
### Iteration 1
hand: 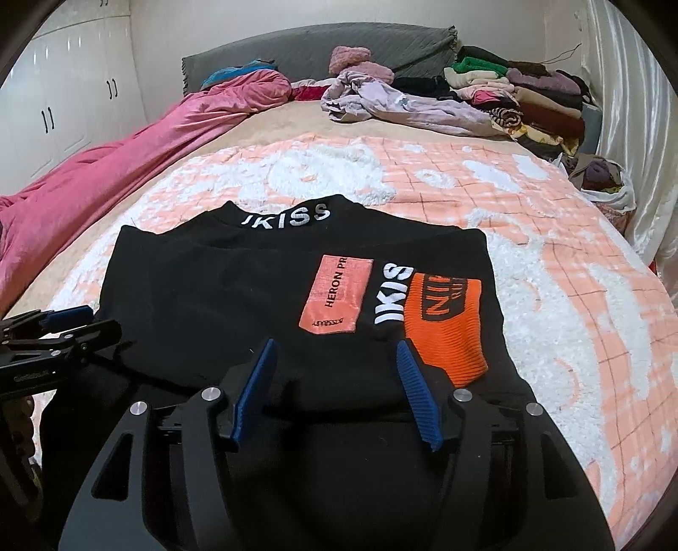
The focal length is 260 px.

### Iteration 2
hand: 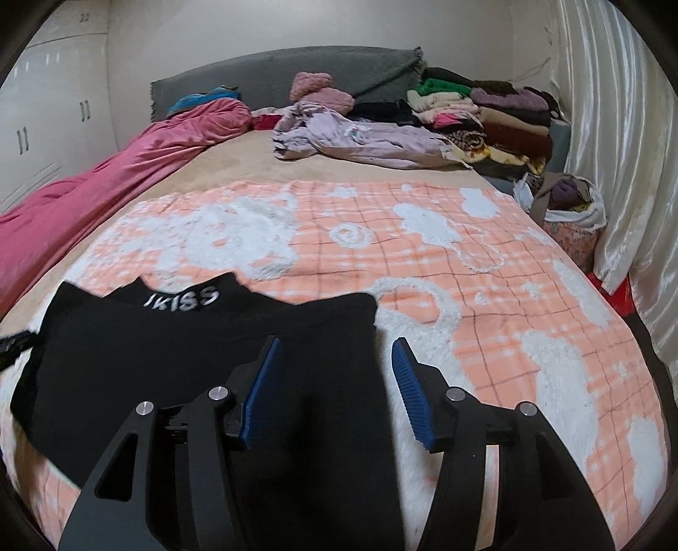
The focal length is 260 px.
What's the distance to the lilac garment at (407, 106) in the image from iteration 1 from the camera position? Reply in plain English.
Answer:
Looking through the camera, the lilac garment at (407, 106) in the image from iteration 1 is about 27.2 inches away.
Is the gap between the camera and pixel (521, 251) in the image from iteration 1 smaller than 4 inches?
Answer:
No
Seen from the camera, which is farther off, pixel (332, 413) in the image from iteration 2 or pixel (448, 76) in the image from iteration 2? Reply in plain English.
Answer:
Checking pixel (332, 413) in the image from iteration 2 against pixel (448, 76) in the image from iteration 2, the farther from the camera turns out to be pixel (448, 76) in the image from iteration 2.
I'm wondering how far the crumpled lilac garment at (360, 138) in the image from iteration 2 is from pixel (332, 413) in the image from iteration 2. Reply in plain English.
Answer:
The Euclidean distance from pixel (332, 413) in the image from iteration 2 to the crumpled lilac garment at (360, 138) in the image from iteration 2 measures 32.5 inches.
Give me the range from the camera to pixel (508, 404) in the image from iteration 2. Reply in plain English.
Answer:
The distance between the lens and pixel (508, 404) in the image from iteration 2 is 6.2 inches.
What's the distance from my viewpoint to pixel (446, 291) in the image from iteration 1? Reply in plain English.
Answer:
Seen from the camera, pixel (446, 291) in the image from iteration 1 lies at a depth of 6.4 inches.
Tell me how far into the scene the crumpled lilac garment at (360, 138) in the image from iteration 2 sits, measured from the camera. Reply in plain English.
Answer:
In camera coordinates, the crumpled lilac garment at (360, 138) in the image from iteration 2 has a depth of 30.1 inches.
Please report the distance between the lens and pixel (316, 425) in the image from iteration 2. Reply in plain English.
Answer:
Along the camera's viewing axis, pixel (316, 425) in the image from iteration 2 is 5.8 inches out.
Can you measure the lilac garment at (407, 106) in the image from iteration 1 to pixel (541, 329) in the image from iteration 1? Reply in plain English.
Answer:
The lilac garment at (407, 106) in the image from iteration 1 and pixel (541, 329) in the image from iteration 1 are 31.8 inches apart.
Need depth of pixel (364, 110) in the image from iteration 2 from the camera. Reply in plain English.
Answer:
The depth of pixel (364, 110) in the image from iteration 2 is 55.4 inches.
